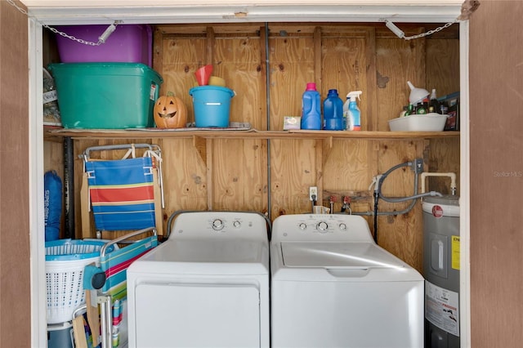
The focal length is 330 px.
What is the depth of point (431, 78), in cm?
199.1
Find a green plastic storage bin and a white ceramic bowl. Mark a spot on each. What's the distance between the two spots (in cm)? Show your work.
Green plastic storage bin: at (105, 95), depth ~ 170.1 cm
White ceramic bowl: at (418, 122), depth ~ 171.1 cm
Difference across the image ~ 161.7 cm
Depth difference = 171.1 - 170.1 = 1.0 cm
Distance = sqrt(difference across the image**2 + depth difference**2) = sqrt(161.7**2 + 1.0**2) = 161.7 cm
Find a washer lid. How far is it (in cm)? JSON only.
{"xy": [337, 255], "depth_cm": 153.5}
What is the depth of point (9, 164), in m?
1.185
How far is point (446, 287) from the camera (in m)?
1.646
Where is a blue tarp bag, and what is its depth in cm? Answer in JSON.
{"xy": [52, 204], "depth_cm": 183.3}
